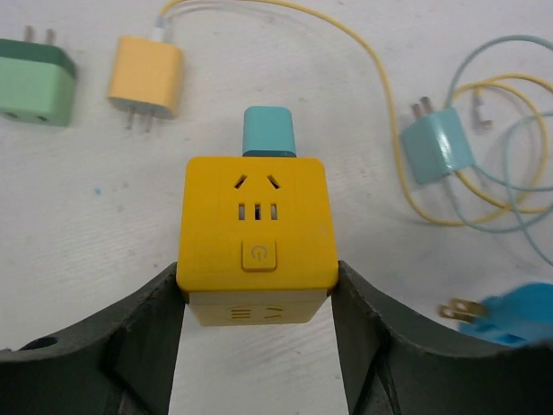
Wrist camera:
the spot at (417, 217) z distance from camera: 26.4 cm.
Euclidean distance the spot at (100, 148) to the spot at (205, 378): 17.0 cm.
the spot at (147, 286) depth (from camera): 11.4 cm.
the spot at (66, 60) vs the spot at (464, 15) nearer camera: The spot at (66, 60).
lens-to-spot at (205, 378) distance: 23.0 cm.
nearer item, the spot at (535, 232) vs the spot at (100, 148): The spot at (100, 148).
